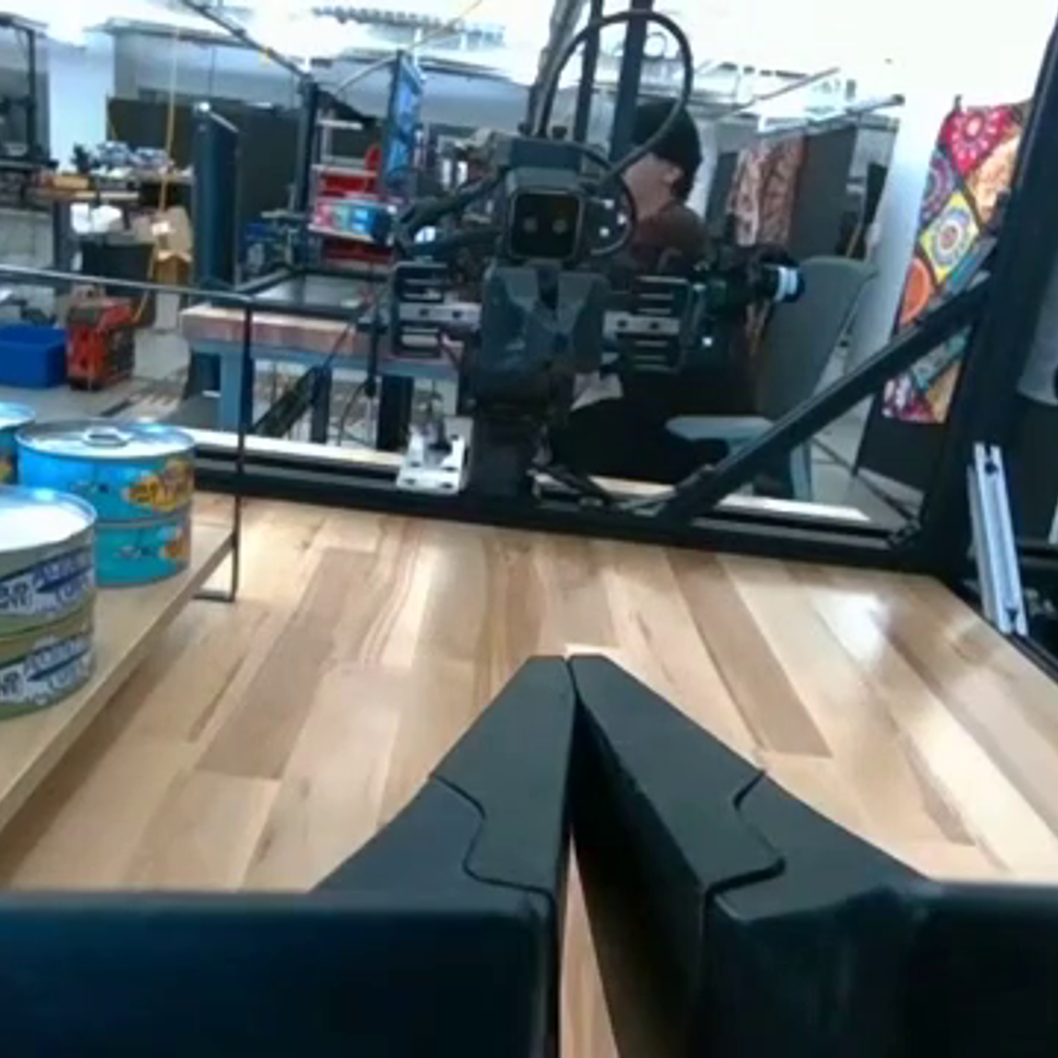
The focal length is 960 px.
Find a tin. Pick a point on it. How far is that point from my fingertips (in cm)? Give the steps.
Where the fingertips would meet: at (576, 704), depth ~ 11.0 cm
Tin: at (107, 459), depth ~ 45.2 cm
Ahead = object depth - fingertip depth = 45.2 - 11.0 = 34.2 cm
Right of the fingertips ~ -19.1 cm
Down from the fingertips ~ -5.6 cm
Distance = sqrt(ahead**2 + right**2 + down**2) = sqrt(34.2**2 + (-19.1)**2 + (-5.6)**2) = 39.6 cm
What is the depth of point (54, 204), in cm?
377.7
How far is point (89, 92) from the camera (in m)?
3.72
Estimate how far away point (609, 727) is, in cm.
8.5
